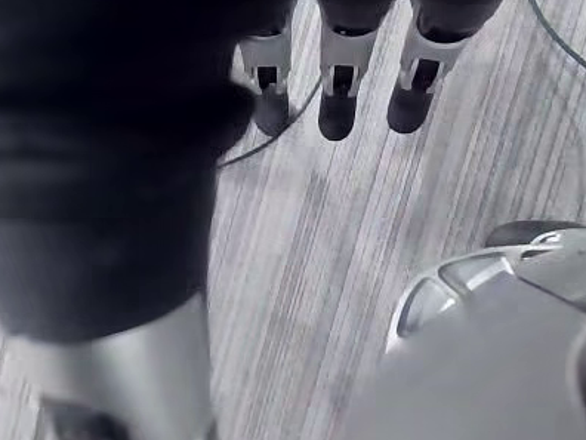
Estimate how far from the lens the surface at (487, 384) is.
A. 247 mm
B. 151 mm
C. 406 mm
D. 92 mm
B
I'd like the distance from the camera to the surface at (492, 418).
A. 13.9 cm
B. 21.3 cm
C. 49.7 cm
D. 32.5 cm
A
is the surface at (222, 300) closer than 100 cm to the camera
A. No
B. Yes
B
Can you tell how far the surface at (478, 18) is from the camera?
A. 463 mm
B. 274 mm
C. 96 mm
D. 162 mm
C
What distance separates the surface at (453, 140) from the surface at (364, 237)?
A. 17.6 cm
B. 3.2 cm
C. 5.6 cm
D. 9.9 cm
A
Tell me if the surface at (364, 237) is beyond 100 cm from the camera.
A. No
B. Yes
A
